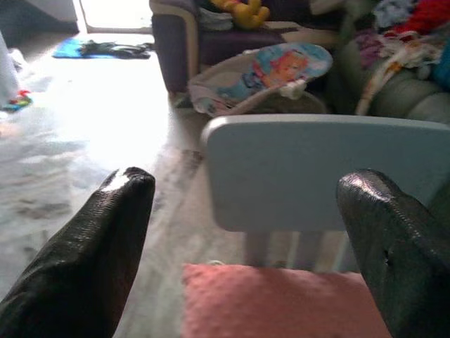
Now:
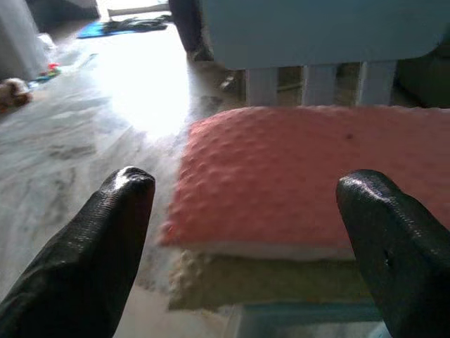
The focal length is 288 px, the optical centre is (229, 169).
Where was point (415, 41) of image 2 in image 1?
hidden
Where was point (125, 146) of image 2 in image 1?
hidden
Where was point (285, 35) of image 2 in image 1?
[283, 213]
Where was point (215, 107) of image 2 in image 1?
[196, 165]
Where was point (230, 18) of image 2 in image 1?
[235, 199]
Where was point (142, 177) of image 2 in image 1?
on the gripper
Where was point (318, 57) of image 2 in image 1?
[310, 228]
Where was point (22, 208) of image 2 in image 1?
out of view
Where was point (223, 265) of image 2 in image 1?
out of view
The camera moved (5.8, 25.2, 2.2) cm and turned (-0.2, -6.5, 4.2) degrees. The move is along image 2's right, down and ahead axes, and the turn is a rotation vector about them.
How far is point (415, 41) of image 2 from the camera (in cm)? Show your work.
In image 1: hidden, so can't triangulate
Depth ≈ 42.1 cm
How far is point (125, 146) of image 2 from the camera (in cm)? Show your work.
In image 1: hidden, so can't triangulate
Depth ≈ 108.3 cm
